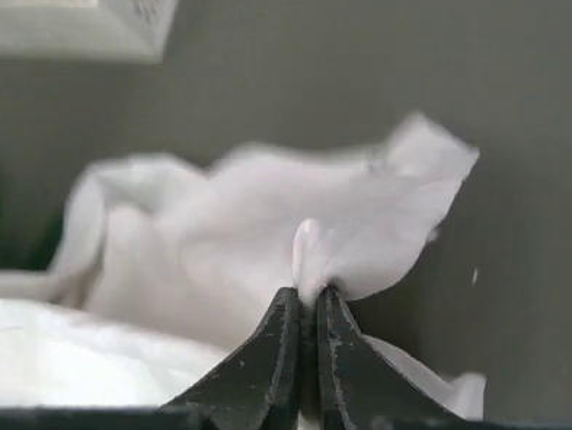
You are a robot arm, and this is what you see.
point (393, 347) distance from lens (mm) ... 360
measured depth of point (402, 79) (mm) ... 419
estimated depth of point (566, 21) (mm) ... 383
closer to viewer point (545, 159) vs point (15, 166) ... point (545, 159)
